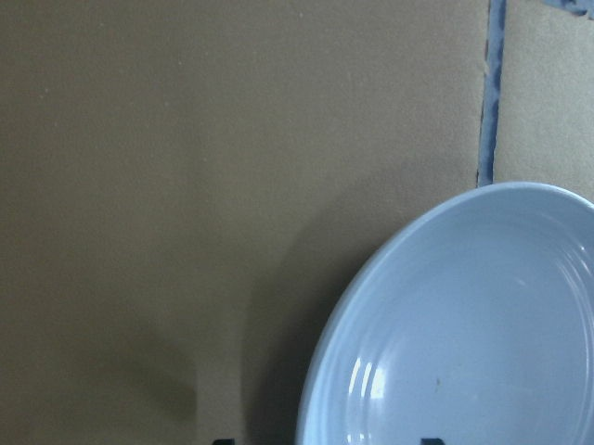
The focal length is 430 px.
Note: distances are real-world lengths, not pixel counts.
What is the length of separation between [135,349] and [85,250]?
0.039 meters

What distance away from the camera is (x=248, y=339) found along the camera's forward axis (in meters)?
0.167

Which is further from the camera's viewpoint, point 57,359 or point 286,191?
point 286,191

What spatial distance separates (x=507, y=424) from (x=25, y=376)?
0.211 m

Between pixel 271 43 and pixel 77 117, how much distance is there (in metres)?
0.075

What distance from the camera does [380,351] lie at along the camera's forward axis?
183mm

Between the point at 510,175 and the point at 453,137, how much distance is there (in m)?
0.038

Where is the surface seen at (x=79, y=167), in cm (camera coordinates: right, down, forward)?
(-7.3, -1.9, 14.4)

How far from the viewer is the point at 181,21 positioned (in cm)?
15.3

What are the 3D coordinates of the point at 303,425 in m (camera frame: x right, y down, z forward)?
(0.002, 0.075, 0.160)

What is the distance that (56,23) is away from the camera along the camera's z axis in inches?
5.49

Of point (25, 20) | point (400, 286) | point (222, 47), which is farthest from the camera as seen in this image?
point (400, 286)

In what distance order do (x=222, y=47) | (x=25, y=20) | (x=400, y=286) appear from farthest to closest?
(x=400, y=286) → (x=222, y=47) → (x=25, y=20)

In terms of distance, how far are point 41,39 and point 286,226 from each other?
4.10 inches

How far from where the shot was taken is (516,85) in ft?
0.690

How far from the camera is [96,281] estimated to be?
0.147 m

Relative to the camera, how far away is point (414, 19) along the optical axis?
18.8cm

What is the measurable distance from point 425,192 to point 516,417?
0.407 ft

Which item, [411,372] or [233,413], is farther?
[411,372]

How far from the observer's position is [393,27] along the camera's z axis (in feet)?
0.605

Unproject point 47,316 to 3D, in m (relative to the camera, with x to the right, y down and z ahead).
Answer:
(-0.083, 0.030, 0.143)

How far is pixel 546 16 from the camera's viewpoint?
21.5cm

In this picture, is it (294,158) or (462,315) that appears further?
(462,315)
